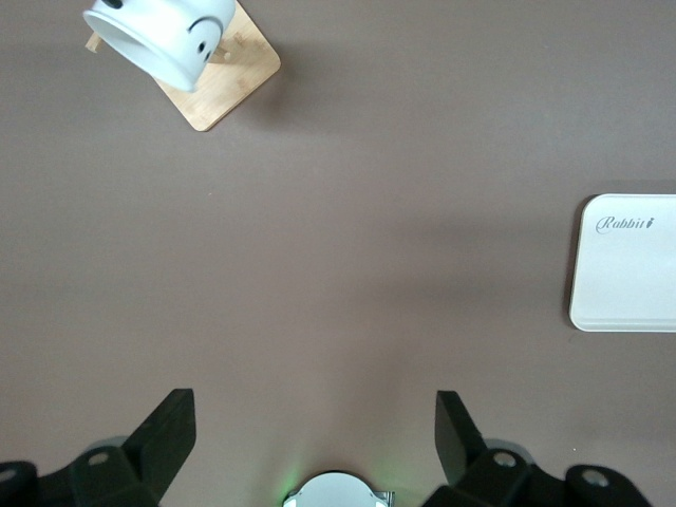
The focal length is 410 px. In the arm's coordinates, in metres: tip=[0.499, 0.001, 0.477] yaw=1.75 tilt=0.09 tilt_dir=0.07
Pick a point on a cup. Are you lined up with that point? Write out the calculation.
Cup: pixel (158, 37)
Going straight down, the gripper lands at: (337, 243)
Error right in the picture: about -0.128 m
Error up in the picture: about 0.205 m
Picture right, in the arm's axes = (cos(yaw), sin(yaw)) = (cos(1.75), sin(1.75)) = (-0.178, 0.984)
Picture up, in the arm's axes = (-sin(yaw), cos(yaw)) = (-0.984, -0.178)
Move = error right * picture right + error up * picture up = -0.128 * (-0.178, 0.984) + 0.205 * (-0.984, -0.178) = (-0.179, -0.162) m
Goal = tip + move = (0.499, 0.001) + (-0.179, -0.162) = (0.320, -0.161) m
Length of the move = sqrt((-0.179)^2 + (-0.162)^2) = 0.241 m
Lined up (within 0.02 m)? 0.241 >= 0.02, so no
